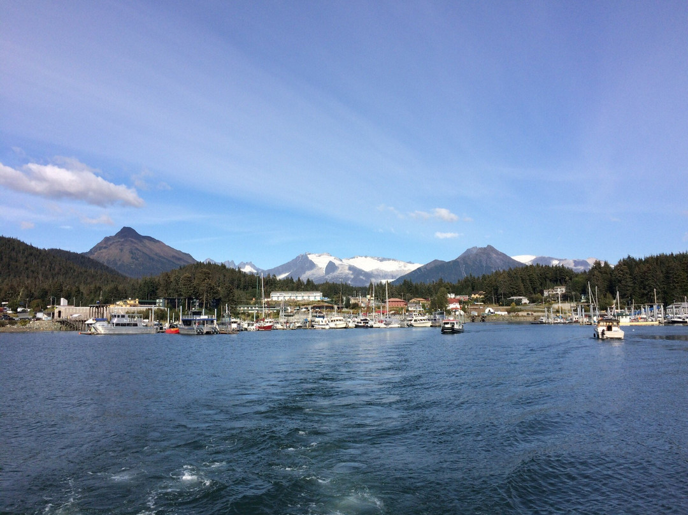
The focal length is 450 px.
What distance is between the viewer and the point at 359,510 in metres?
11.0

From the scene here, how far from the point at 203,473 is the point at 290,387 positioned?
48.0 ft

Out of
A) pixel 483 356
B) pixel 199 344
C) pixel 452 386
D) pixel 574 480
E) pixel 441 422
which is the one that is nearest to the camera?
pixel 574 480

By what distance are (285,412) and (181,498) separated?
31.8ft

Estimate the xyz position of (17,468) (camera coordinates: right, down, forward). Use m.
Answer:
(-10.04, 6.48, 13.88)

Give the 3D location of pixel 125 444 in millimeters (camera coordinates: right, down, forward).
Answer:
(-7788, 6655, 16062)

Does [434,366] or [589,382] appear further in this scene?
[434,366]

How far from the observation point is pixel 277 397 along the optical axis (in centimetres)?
2455

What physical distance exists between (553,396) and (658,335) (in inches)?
2403

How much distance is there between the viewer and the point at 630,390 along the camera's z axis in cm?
2602

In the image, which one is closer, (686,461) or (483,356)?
(686,461)

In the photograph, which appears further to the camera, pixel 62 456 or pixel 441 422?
pixel 441 422

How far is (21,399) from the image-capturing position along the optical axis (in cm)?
2430

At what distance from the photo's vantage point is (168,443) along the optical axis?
52.5ft

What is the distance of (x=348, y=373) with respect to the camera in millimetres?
34031

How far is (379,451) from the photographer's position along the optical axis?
15.3 metres

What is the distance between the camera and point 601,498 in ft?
38.7

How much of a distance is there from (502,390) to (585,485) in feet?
46.1

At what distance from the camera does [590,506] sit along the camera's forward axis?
11391mm

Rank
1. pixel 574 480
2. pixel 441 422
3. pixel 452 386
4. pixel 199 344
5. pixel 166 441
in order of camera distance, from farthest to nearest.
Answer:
pixel 199 344, pixel 452 386, pixel 441 422, pixel 166 441, pixel 574 480

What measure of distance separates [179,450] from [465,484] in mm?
9385

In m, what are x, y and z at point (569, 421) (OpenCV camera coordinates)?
(9.70, 7.04, 19.38)

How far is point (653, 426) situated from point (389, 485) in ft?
41.9
